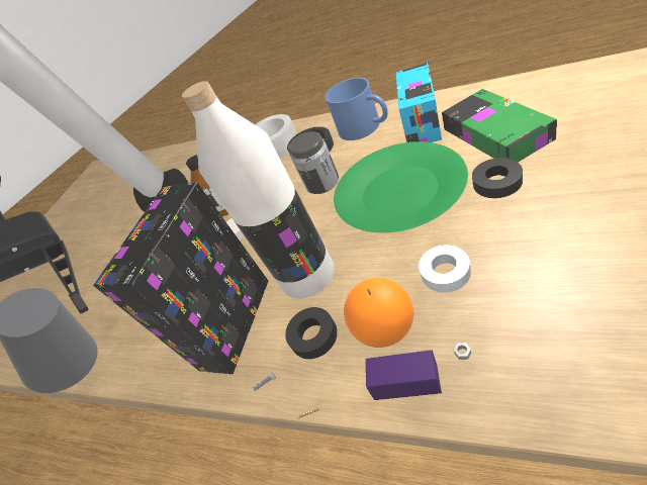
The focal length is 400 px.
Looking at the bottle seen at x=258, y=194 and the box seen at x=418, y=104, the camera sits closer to the bottle.
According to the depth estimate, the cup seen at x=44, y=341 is 15.1 in from the camera.
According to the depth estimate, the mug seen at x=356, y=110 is 30.5 in from the camera.
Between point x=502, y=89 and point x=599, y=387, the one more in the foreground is point x=599, y=387.
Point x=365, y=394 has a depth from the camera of 18.2 in.
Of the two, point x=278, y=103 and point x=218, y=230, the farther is point x=278, y=103.
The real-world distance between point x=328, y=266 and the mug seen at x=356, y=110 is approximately 13.8 in.
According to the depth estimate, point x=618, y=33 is 72.4 in from the camera.
